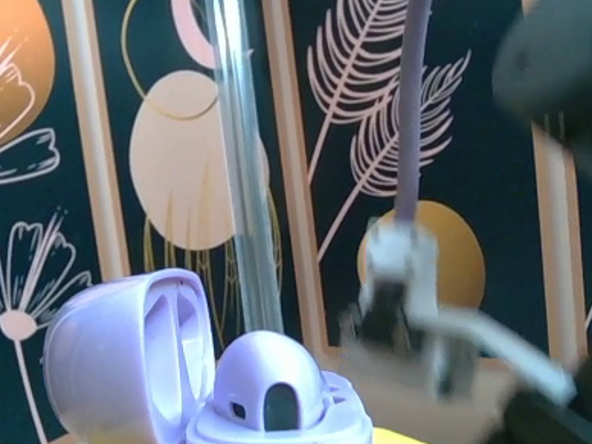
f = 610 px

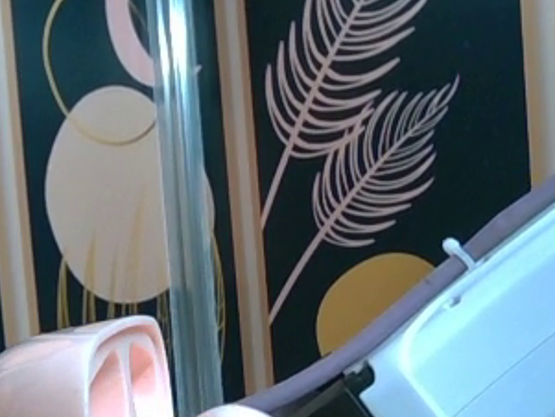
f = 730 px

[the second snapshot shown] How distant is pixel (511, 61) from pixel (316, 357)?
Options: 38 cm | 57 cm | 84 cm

38 cm

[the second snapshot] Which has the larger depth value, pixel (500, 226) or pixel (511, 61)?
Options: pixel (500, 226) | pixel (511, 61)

pixel (511, 61)

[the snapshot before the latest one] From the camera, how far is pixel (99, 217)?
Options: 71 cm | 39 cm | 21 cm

71 cm

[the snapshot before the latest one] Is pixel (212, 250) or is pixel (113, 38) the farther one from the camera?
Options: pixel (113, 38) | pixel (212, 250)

pixel (212, 250)

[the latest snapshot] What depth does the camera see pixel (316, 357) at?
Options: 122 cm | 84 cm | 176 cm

84 cm

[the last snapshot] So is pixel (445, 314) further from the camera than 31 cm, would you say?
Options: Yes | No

No

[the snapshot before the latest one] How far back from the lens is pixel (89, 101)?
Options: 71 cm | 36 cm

71 cm

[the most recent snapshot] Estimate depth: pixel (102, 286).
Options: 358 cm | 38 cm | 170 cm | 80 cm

80 cm

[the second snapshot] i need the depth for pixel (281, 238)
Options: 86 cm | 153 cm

86 cm

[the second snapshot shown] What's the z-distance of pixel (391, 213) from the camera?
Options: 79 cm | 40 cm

79 cm

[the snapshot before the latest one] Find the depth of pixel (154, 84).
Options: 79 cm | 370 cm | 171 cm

79 cm

